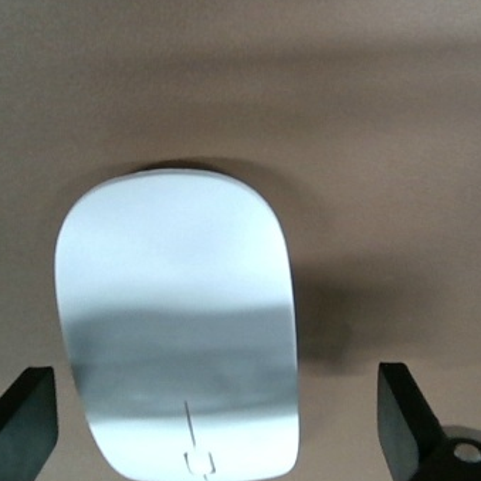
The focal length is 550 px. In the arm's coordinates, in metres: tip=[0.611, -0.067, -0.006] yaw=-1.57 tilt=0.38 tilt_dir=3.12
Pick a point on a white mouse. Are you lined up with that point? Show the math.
White mouse: pixel (175, 295)
Going straight down, the gripper lands at: (219, 375)
Gap right in the image ≈ -0.008 m
Gap up in the image ≈ 0.041 m
Image right, in the arm's axes = (cos(yaw), sin(yaw)) = (cos(-1.57), sin(-1.57)) = (0.001, -1.000)
Image up, in the arm's axes = (-sin(yaw), cos(yaw)) = (1.000, 0.001)
Move = gap right × image right + gap up × image up = -0.008 × (0.001, -1.000) + 0.041 × (1.000, 0.001) = (0.041, 0.008) m
Target = tip + move = (0.611, -0.067) + (0.041, 0.008) = (0.652, -0.059) m
Length of the move = √(0.041² + 0.008²) = 0.042 m
Lined up (within 0.02 m)? 0.042 ≥ 0.02, so no
